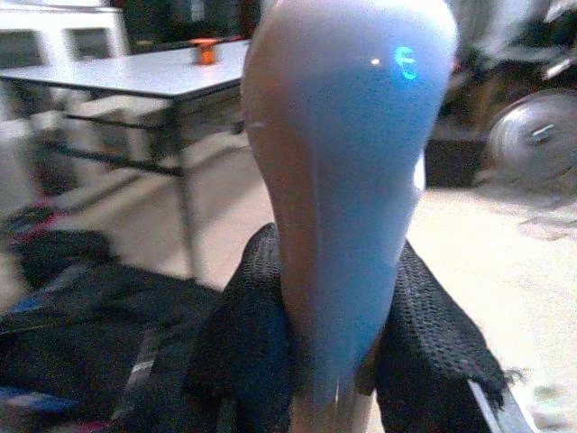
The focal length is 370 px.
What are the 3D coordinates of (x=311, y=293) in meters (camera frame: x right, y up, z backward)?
(0.003, -0.012, -0.058)

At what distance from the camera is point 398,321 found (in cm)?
6.3

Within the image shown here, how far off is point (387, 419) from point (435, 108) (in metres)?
0.056

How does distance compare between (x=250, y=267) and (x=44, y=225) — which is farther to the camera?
(x=44, y=225)

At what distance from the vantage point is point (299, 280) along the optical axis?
0.191 feet

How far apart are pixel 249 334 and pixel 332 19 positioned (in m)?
0.048

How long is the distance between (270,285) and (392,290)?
0.069 feet

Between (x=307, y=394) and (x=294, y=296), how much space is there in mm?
24

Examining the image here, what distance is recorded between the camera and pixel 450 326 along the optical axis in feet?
0.198

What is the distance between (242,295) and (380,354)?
0.027 meters

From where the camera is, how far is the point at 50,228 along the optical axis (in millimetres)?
979

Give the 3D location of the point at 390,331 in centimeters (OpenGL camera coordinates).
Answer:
(1.7, -2.0, -6.4)

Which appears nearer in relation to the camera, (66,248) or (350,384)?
(350,384)

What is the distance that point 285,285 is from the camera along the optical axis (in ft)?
0.202

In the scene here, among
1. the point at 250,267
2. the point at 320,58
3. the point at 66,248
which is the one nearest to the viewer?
the point at 320,58

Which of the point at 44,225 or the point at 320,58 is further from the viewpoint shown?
the point at 44,225

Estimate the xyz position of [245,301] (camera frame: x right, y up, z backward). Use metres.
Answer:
(-0.008, -0.015, -0.063)

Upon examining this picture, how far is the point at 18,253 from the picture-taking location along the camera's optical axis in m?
0.952

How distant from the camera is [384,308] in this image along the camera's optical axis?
0.061m

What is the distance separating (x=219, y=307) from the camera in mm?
70

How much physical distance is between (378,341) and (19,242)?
44.99 inches

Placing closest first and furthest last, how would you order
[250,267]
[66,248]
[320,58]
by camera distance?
[320,58]
[250,267]
[66,248]

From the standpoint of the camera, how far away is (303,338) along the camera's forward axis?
0.063 metres
